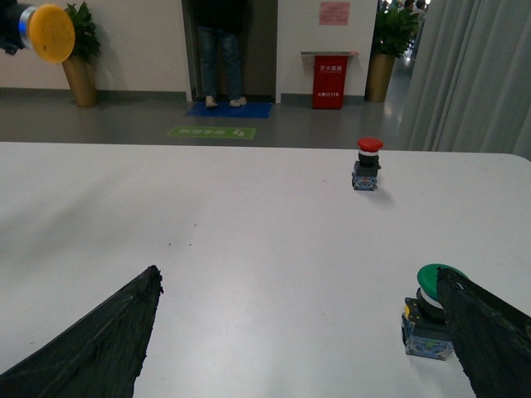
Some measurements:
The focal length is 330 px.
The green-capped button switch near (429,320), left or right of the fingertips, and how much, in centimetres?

Should be 11.5 centimetres to the right.

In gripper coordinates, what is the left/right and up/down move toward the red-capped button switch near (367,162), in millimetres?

It's 141 millimetres to the right and 123 millimetres down in the gripper's frame.

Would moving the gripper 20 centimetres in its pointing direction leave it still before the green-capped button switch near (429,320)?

no

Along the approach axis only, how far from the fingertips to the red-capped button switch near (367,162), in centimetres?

Approximately 37.7 centimetres.

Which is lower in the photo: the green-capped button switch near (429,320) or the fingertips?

The green-capped button switch near (429,320) is lower in the photo.

